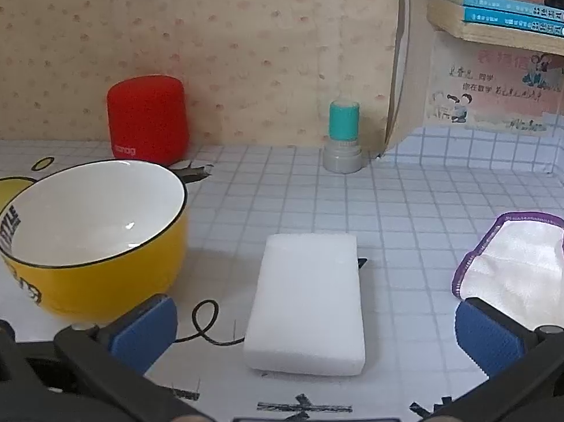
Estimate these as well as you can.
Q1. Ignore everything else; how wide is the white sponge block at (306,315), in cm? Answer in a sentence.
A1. The white sponge block at (306,315) measures 5.8 centimetres across.

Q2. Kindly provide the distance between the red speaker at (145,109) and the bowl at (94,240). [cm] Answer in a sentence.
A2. As the crow flies, the red speaker at (145,109) to the bowl at (94,240) is 15.2 centimetres.

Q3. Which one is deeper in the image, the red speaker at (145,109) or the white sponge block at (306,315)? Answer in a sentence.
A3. In terms of distance to the camera, between the white sponge block at (306,315) and the red speaker at (145,109) the larger belongs to the red speaker.

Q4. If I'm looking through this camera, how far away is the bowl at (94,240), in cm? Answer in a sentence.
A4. From the viewpoint of this photo, the bowl at (94,240) is 25.9 centimetres away.

